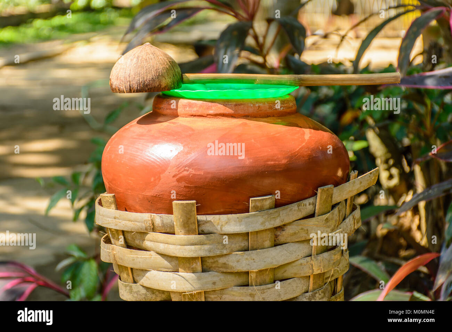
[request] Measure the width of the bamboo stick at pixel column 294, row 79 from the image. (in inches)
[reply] Approximately 0.5 in.
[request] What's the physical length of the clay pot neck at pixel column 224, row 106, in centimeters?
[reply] Approximately 19.2 cm.
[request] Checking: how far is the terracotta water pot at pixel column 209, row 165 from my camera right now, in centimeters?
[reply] Approximately 89.3 cm.
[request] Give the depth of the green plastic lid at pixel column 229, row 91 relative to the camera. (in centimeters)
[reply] Approximately 96.0 cm.
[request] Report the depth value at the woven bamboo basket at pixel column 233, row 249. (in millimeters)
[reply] Approximately 909 mm.
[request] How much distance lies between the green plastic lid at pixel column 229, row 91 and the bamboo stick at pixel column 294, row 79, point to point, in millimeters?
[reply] Approximately 91 mm.
